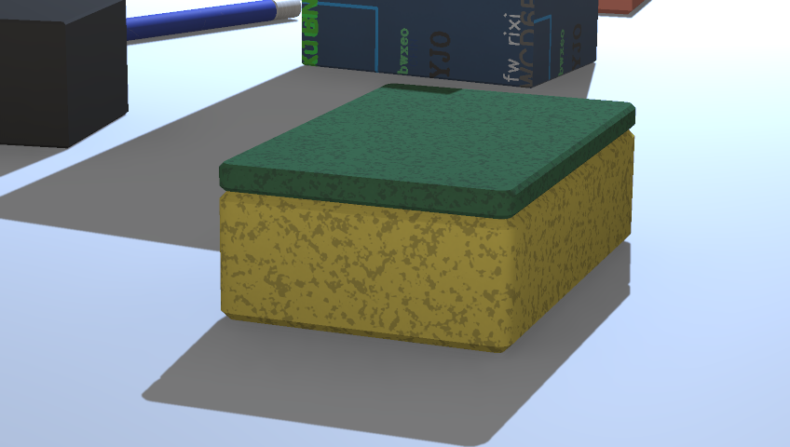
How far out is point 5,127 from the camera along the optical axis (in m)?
0.616

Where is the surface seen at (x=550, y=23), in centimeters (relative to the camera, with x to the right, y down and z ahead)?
(5.4, -7.0, 72.0)

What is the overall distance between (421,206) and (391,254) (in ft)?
0.042

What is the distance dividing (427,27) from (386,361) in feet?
1.041

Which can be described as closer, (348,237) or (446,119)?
(348,237)

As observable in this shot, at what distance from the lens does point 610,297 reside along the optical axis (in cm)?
47.0

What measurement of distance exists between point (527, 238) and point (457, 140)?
0.141 feet

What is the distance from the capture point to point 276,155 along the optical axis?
44.9 centimetres

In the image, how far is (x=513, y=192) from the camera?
42.1cm

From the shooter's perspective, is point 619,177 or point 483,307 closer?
point 483,307

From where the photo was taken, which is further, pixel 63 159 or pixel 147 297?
pixel 63 159

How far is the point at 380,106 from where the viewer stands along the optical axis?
0.503 meters

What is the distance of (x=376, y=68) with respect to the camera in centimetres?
73.9

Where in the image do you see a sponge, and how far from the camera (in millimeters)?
(426,214), 428 millimeters

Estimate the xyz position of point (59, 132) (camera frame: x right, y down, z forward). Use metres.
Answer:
(-0.100, -0.027, 0.613)

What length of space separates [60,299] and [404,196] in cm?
8.9

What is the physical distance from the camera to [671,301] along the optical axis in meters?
0.468

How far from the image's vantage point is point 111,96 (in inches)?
25.50
